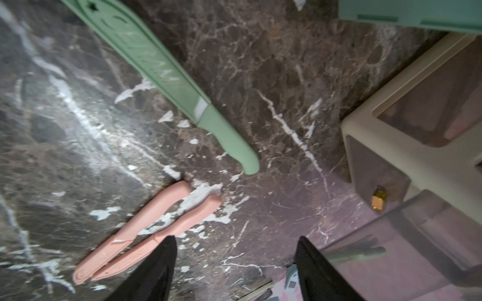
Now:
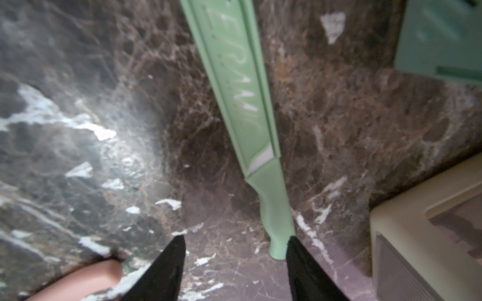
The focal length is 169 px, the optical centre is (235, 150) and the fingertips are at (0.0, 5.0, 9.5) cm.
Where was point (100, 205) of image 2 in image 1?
[175, 140]
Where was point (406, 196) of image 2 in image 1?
[362, 106]
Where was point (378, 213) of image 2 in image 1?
[345, 120]
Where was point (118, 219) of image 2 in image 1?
[185, 149]
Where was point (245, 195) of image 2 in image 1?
[259, 121]
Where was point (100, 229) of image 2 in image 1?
[175, 158]
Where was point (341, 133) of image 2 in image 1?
[313, 67]
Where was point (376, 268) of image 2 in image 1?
[351, 164]
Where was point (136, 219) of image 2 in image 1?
[196, 148]
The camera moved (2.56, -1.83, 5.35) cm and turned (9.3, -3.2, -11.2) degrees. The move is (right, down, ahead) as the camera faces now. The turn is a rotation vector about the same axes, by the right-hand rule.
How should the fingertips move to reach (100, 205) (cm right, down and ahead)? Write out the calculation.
Same point in image 1: (175, 140)
Lens distortion: small
Corrected for the turn = (175, 140) rotated by (-9.3, 3.2, 11.2) degrees = (186, 157)
Parallax in x = 186 − 100 = 86 px
Pixels from centre = 186 − 235 = -49 px
Depth = (focal length × move right − pixels from centre × move ahead) ÷ parallax = (169 × 2.56 − (-49) × 5.35) ÷ 86 = (432.64 − (-262.15)) ÷ 86 = 694.79 ÷ 86 = 8.1 cm
Right of the camera = (x − centre x) × depth ÷ focal length = (100 − 235) × 8.1 ÷ 169 = -6.5 cm
Down from the camera = (y − centre y) × depth ÷ focal length = (205 − 150) × 8.1 ÷ 169 = 2.6 cm
From the fingertips = (right, down, depth) − fingertips = (-6.5, 2.6, 8.1) − (0.0, 5.0, 9.5) = (-6.5, -2.4, -1.4) cm
Would the fingertips close on that exact spot? no
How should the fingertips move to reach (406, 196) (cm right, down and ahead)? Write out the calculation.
Same point in image 1: (362, 106)
Lens distortion: small, but non-square pixels can throw off triangulation
Estimated depth ≈ 11.8 cm
Right of the camera = (x − centre x) × depth ÷ focal length = (406 − 235) × 11.8 ÷ 169 = 11.9 cm
Down from the camera = (y − centre y) × depth ÷ focal length = (196 − 150) × 11.8 ÷ 169 = 3.2 cm
From the fingertips = (right, down, depth) − fingertips = (11.9, 3.2, 11.8) − (0.0, 5.0, 9.5) = (11.9, -1.8, 2.3) cm
Would the fingertips close on that exact spot? no
